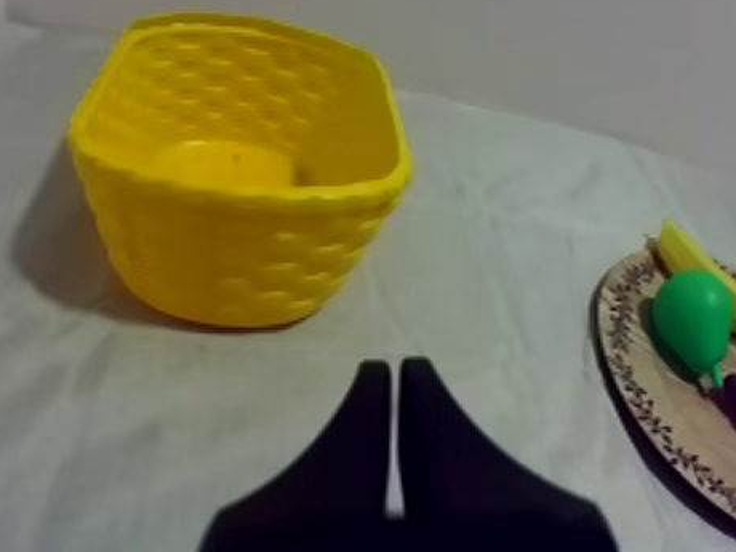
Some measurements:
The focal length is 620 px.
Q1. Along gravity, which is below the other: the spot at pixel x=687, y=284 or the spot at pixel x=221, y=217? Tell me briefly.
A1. It's the spot at pixel x=687, y=284.

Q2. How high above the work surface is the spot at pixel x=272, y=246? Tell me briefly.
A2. It's 7.8 centimetres up.

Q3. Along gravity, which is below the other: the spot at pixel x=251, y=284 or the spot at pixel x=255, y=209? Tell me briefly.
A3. The spot at pixel x=251, y=284 is lower.

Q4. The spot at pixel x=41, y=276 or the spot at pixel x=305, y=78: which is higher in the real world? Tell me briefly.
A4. It's the spot at pixel x=305, y=78.

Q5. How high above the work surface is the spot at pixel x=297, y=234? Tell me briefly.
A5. It's 8.8 centimetres up.

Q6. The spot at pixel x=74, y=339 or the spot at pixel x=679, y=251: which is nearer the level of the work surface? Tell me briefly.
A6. The spot at pixel x=74, y=339 is lower.

